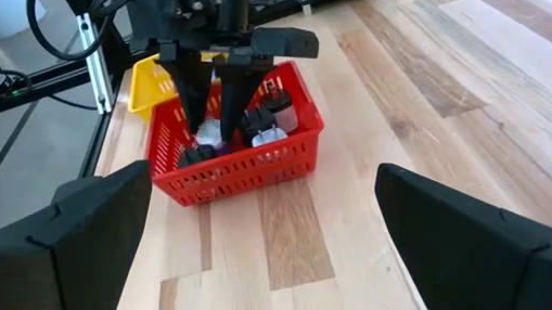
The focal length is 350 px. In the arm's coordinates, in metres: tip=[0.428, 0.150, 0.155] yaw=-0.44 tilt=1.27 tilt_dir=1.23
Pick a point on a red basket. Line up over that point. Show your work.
Red basket: at (273, 163)
Spot straight below the gripper: below the picture
Offset right in the picture ≈ -0.021 m
Offset up in the picture ≈ 0.131 m
Picture right, in the arm's axes = (cos(yaw), sin(yaw)) = (cos(-0.44), sin(-0.44)) = (0.905, -0.426)
Picture up, in the arm's axes = (-sin(yaw), cos(yaw)) = (0.426, 0.905)
Move = offset right × picture right + offset up × picture up = -0.021 × (0.905, -0.426) + 0.131 × (0.426, 0.905) = (0.037, 0.128) m
New position = tip + move = (0.428, 0.150) + (0.037, 0.128) = (0.465, 0.278) m
Distance to move = √(0.037² + 0.128²) = 0.133 m
Lined up before moving (within 0.02 m)? 0.133 ≥ 0.02, so no
